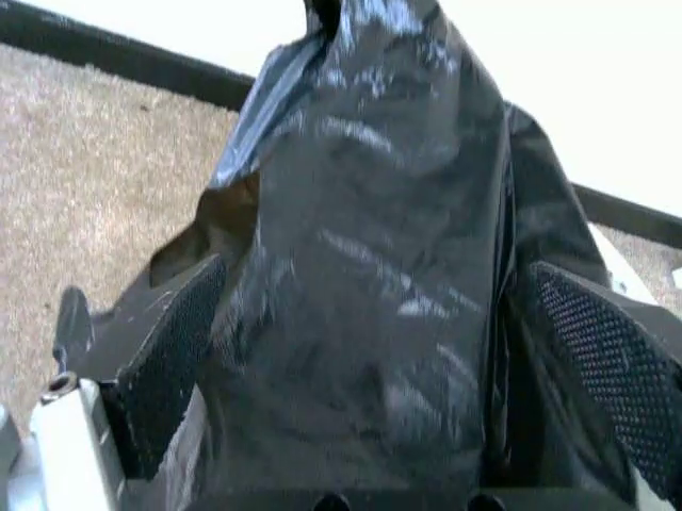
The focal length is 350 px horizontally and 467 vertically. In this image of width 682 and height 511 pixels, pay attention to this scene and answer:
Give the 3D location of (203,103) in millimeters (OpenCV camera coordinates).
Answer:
(-192, -165, 490)

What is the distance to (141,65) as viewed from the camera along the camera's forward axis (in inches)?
17.86

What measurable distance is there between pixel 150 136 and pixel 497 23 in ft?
1.442

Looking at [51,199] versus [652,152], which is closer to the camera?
[51,199]

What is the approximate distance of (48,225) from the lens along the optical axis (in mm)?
382

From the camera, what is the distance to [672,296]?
0.610 meters

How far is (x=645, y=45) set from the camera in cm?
38.6

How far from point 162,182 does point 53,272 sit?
0.137 m

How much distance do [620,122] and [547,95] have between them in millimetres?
118

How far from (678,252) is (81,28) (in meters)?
1.012

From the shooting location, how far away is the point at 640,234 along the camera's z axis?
0.632 m

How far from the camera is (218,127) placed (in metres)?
0.487

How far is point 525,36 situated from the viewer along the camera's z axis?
0.390 m

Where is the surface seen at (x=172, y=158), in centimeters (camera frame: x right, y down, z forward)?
(-21.9, -9.9, 45.5)

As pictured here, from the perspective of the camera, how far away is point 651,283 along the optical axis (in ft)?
1.986

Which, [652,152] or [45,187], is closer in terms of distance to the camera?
[45,187]
